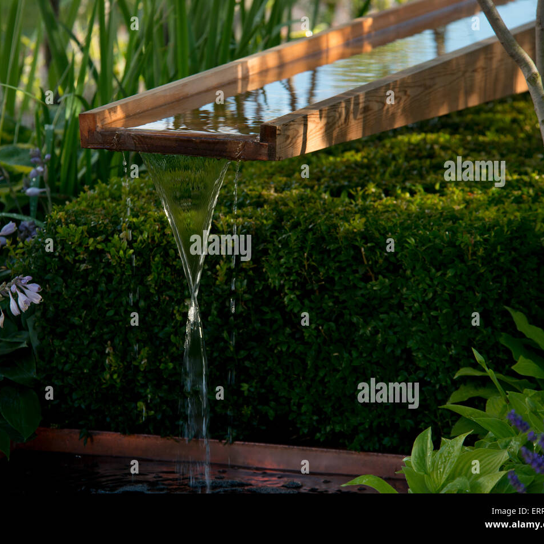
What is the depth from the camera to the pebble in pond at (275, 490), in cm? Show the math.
Opposite edges: (248, 490), (295, 490)
Real span parallel to the image plane ≈ 18.9 cm
Span in the image = 295 − 248 = 47 px
Focal length ≈ 760 px
Depth = focal length × real span / span in the image = 760 × 18.9 / 47 = 305.6 cm
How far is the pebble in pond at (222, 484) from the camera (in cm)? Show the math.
Opposite edges: (189, 484), (248, 485)
Real span parallel to the image plane ≈ 24.1 cm
Span in the image = √((248 − 189)² + (485 − 484)²) = 59 px
Depth = focal length × real span / span in the image = 760 × 24.1 / 59 = 310.4 cm
